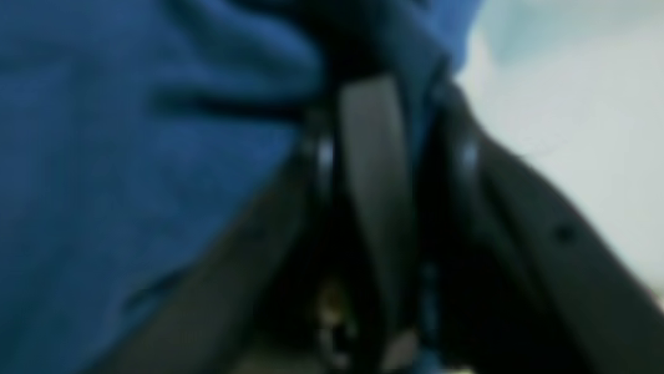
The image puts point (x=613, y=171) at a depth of 49 centimetres.
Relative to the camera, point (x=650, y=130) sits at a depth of 50 centimetres.
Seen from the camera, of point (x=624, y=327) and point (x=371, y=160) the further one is point (x=371, y=160).
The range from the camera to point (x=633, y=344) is 6 centimetres.
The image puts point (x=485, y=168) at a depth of 9 centimetres.
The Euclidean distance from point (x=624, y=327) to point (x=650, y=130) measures 48 centimetres.
